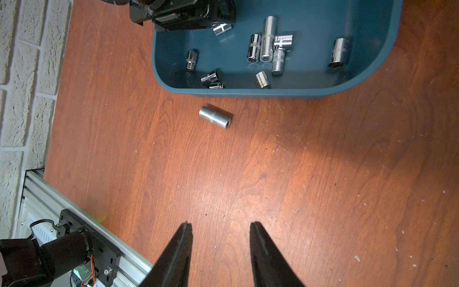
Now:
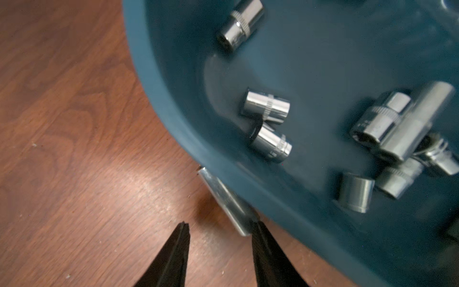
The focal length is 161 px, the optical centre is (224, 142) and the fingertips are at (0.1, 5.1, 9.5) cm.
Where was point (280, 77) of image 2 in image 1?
[213, 65]
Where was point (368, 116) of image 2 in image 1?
[250, 50]
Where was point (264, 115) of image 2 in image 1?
[210, 82]
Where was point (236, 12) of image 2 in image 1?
[188, 59]
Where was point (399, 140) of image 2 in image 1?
[264, 49]
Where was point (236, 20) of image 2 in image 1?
[189, 62]
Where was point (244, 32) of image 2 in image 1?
[193, 63]
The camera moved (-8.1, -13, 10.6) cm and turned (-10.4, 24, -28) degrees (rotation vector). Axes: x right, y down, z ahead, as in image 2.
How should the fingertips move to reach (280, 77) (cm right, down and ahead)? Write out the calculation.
Match in image 1: (213, 65)
Lens distortion: small
Without the rotation = (213, 65) rotated by (10.4, -24, 28) degrees = (192, 5)
Parallax in x = 192 − 280 = -88 px
Pixels from centre = 192 − 224 = -32 px
Depth = (focal length × move right − pixels from centre × move ahead) / parallax = (161 × (-8.1) − (-32) × 10.6) / (-88) = (-1304.1 − (-339.2)) / (-88) = -964.9 / (-88) = 11.0 cm
Right of the camera ≈ 3.8 cm
Down from the camera ≈ -4.1 cm
Offset = (right, down, depth) − fingertips = (3.8, -4.1, 11.0) − (0.1, 5.1, 9.5) = (3.7, -9.2, 1.5) cm
Between the fingers? no
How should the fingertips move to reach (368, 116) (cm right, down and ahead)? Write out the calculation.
Match in image 1: (250, 50)
Lens distortion: small
Without the rotation = (250, 50) rotated by (10.4, -24, 28) degrees = (235, 21)
Parallax in x = 235 − 368 = -133 px
Pixels from centre = 235 − 224 = 11 px
Depth = (focal length × move right − pixels from centre × move ahead) / parallax = (161 × (-8.1) − 11 × 10.6) / (-133) = (-1304.1 − 116.6) / (-133) = -1420.7 / (-133) = 10.7 cm
Right of the camera ≈ 9.7 cm
Down from the camera ≈ -1.6 cm
Offset = (right, down, depth) − fingertips = (9.7, -1.6, 10.7) − (0.1, 5.1, 9.5) = (9.6, -6.7, 1.2) cm
Between the fingers? no
